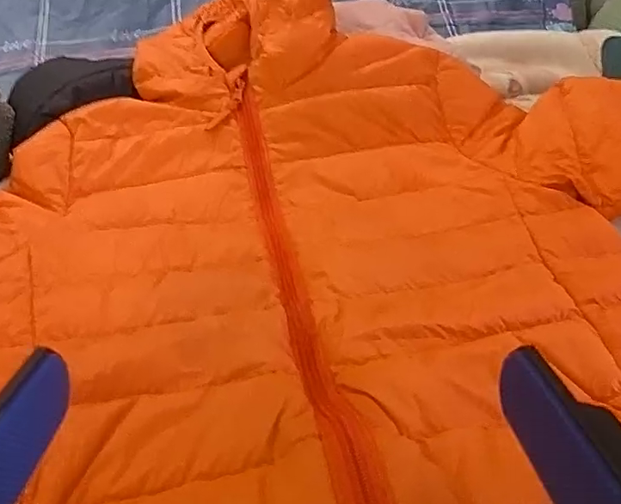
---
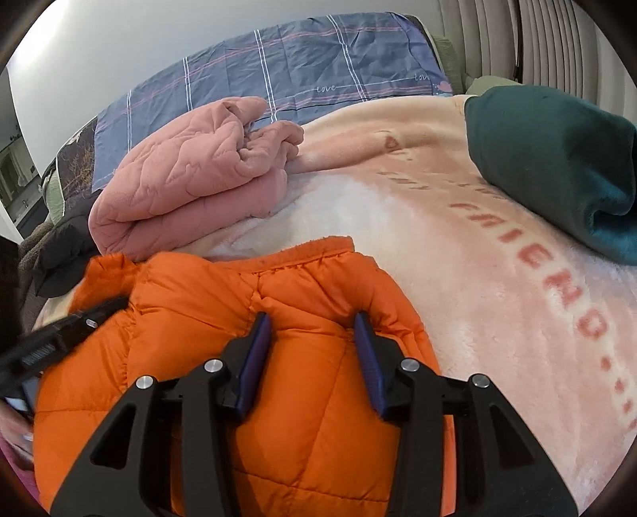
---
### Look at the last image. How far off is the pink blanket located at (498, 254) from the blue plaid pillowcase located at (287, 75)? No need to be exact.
0.87 m

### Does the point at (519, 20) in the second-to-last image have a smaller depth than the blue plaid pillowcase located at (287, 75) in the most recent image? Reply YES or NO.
NO

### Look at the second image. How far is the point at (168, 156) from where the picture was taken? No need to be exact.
0.17 m

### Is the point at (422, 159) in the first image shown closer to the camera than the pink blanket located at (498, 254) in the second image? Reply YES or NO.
NO

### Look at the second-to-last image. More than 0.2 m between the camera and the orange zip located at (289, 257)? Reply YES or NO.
YES

